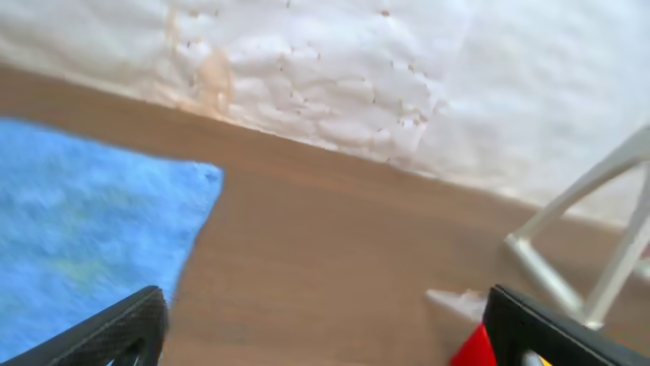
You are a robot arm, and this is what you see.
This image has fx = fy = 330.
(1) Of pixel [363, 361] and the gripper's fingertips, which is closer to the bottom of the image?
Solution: pixel [363, 361]
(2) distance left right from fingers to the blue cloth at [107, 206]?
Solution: left: 226 millimeters
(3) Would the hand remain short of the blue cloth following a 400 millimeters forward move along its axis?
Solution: no
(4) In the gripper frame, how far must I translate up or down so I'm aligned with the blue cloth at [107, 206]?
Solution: down: 93 millimeters
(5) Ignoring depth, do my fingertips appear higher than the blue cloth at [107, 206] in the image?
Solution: no
